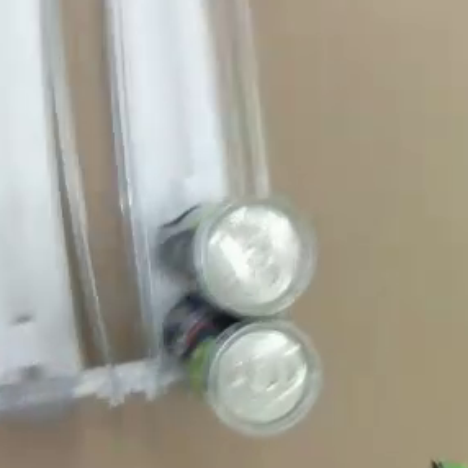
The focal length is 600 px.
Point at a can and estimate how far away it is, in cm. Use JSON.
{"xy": [244, 251], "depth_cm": 26.6}
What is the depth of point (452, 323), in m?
0.475
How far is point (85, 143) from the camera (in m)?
0.378
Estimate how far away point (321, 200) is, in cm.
43.4
